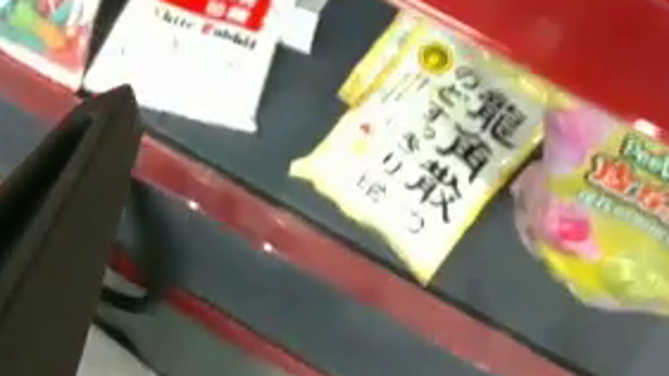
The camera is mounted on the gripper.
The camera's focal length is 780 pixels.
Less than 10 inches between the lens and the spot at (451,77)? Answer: no
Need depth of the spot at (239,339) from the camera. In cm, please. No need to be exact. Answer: 97 centimeters from the camera.
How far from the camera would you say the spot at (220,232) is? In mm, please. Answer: About 997 millimeters from the camera.
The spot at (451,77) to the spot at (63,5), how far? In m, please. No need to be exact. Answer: My estimate is 0.31 meters.
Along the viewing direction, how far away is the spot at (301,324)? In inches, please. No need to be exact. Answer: I'd estimate 38 inches.
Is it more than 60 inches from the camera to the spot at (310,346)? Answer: no
